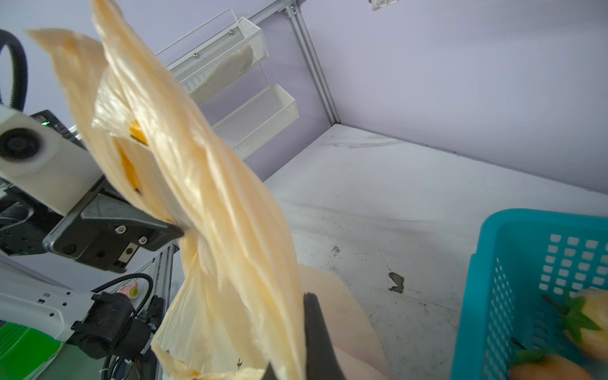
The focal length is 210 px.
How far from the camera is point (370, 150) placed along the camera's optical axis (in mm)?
587

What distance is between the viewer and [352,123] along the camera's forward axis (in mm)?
751

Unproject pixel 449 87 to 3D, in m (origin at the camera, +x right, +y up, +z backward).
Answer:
(0.275, 0.166, -0.394)

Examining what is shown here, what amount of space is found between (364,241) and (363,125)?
420 mm

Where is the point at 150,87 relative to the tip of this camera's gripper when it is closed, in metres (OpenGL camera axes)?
(-0.041, 0.075, 0.035)

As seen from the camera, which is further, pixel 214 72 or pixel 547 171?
pixel 214 72

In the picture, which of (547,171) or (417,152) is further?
(417,152)

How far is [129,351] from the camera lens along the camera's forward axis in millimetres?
431

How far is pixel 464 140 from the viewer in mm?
431

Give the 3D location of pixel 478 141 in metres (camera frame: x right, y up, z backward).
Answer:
(0.340, 0.076, -0.405)

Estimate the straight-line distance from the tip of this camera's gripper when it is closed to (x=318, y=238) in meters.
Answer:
0.371

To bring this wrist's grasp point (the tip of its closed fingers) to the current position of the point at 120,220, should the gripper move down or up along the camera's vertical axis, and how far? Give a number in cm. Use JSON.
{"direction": "up", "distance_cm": 2.4}

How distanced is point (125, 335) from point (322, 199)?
1.597 ft

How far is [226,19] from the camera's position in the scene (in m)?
0.581

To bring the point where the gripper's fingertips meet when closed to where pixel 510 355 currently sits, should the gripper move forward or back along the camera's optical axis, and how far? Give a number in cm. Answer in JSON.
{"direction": "forward", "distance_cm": 11.1}

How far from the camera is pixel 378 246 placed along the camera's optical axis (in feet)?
1.257

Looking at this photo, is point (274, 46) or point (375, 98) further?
point (274, 46)

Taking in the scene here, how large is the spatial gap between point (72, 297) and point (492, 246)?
63.2 cm

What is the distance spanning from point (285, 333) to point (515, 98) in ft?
1.470

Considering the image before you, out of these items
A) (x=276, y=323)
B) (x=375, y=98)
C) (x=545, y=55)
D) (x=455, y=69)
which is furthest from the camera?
(x=375, y=98)

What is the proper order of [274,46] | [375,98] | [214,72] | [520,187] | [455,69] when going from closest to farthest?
[520,187] → [455,69] → [214,72] → [375,98] → [274,46]

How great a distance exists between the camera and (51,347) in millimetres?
597

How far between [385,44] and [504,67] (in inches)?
8.63

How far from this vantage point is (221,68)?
49.1cm

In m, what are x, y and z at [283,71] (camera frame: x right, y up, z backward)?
(-0.056, 0.343, -0.694)

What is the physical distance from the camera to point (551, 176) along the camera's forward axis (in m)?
0.340

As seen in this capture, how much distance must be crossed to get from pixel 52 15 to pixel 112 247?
601 millimetres
